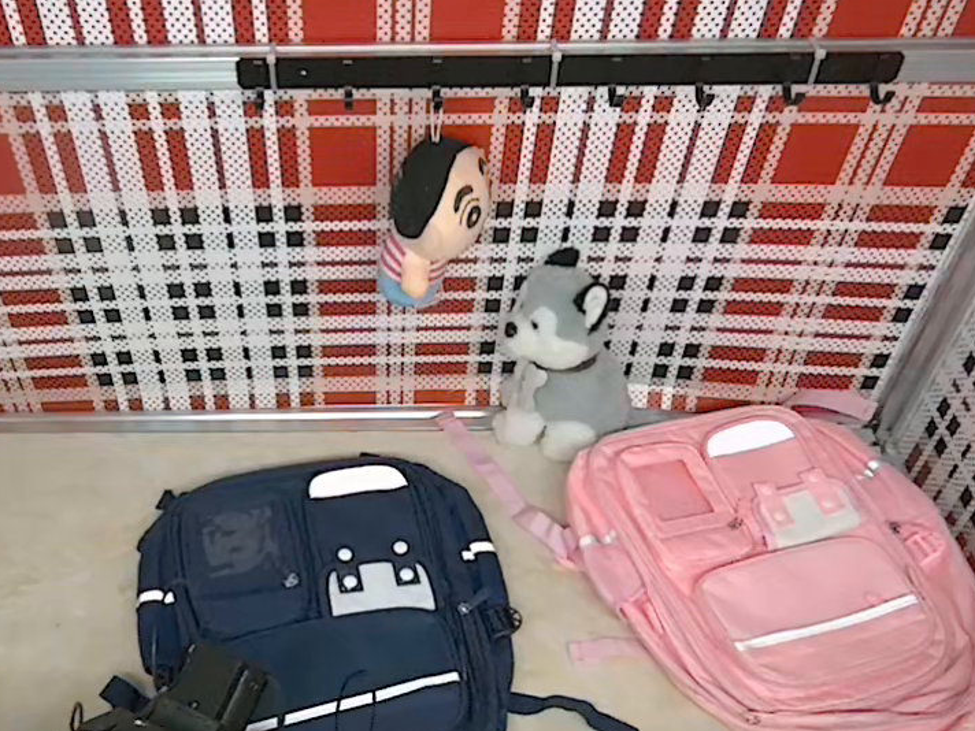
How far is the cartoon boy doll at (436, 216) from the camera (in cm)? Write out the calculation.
Physical size ~ 14.8 cm
Edges: (427, 293), (446, 139)
Size in the image = sqrt((446 - 427)**2 + (293 - 139)**2) = 155 px
Focal length ~ 1000 px
Distance = focal length * physical size / size in the image = 1000 * 14.8 / 155 = 95.5 cm
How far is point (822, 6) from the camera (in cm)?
89.4
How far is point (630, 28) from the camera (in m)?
0.910
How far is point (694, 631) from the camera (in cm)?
98.5
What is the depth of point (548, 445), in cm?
118.1
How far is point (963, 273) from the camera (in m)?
1.085
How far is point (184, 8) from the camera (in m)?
0.893
